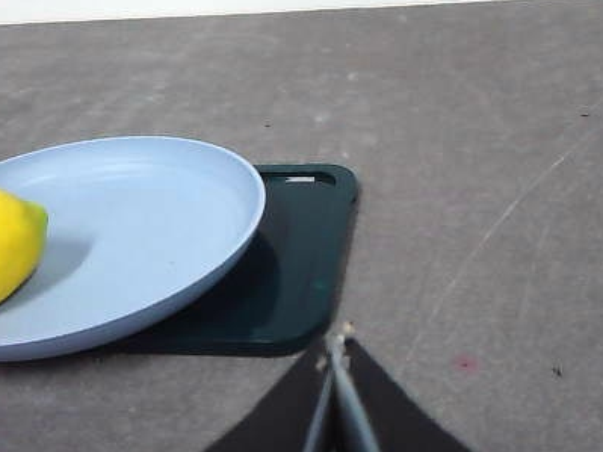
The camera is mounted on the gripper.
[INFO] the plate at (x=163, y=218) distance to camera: 39 centimetres
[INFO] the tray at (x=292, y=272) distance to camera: 34 centimetres
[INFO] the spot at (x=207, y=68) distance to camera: 62 centimetres
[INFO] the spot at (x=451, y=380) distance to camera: 28 centimetres
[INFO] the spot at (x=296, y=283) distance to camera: 34 centimetres
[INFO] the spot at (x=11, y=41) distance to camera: 75 centimetres
